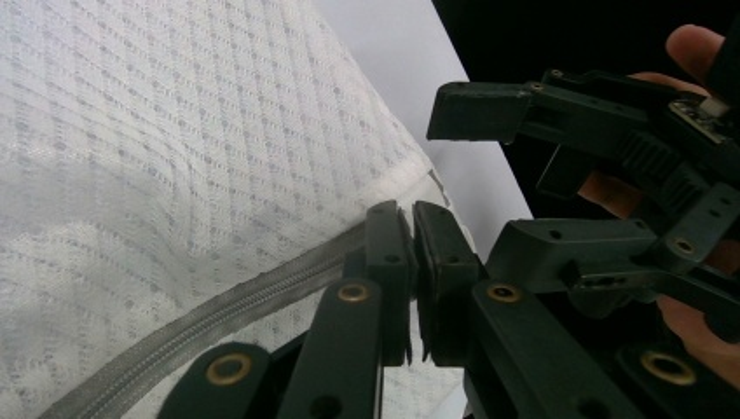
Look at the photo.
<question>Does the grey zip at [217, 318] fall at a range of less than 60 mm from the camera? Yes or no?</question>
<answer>No.</answer>
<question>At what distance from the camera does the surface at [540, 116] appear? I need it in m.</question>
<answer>Approx. 0.172 m.</answer>
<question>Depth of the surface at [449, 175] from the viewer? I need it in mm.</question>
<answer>Approx. 252 mm.</answer>
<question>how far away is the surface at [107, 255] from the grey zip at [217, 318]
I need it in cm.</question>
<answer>Approx. 3.3 cm.</answer>
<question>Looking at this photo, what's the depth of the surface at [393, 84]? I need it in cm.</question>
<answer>Approx. 22.5 cm.</answer>
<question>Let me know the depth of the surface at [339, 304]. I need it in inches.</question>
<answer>Approx. 2.6 in.</answer>
